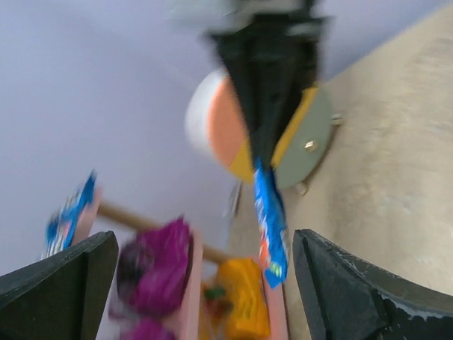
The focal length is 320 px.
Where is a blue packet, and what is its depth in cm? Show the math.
Position in the image: (269, 204)
Endpoints: (259, 224), (285, 221)
Span in the image = √((285 − 259)² + (224 − 221)²) = 26 px
True span ≈ 2.2 cm
Depth = focal length × true span / span in the image = 320 × 2.2 / 26 = 27.1 cm
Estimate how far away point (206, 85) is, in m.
0.598
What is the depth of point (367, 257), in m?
0.452
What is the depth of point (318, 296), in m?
0.113
